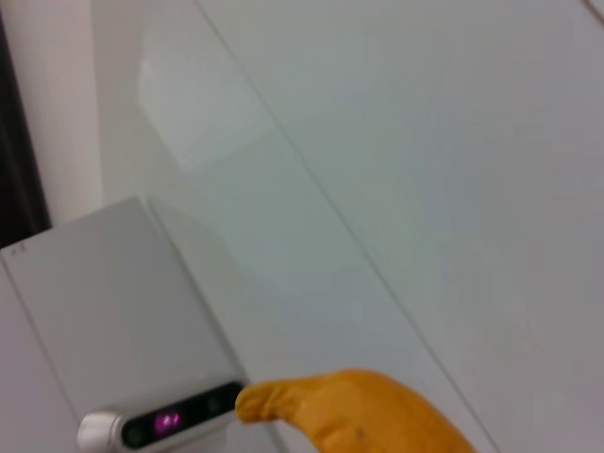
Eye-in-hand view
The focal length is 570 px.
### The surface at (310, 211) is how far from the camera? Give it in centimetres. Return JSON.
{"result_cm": 67.8}

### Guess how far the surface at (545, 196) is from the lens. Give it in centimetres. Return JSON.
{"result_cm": 39.8}

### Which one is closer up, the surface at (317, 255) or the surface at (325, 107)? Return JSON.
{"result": "surface at (325, 107)"}

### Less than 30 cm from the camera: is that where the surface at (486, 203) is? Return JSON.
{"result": false}

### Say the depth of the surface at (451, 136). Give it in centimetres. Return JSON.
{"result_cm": 44.5}

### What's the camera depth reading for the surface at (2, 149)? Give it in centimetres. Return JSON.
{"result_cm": 234.1}

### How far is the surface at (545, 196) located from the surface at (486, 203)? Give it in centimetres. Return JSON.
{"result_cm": 5.3}

